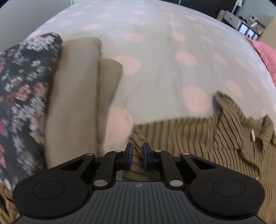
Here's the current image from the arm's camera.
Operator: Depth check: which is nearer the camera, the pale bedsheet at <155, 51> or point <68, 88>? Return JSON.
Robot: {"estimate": "point <68, 88>"}
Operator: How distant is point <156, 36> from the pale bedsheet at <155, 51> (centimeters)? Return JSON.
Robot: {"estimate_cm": 9.9}
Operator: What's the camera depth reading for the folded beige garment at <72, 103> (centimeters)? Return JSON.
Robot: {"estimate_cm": 14.6}
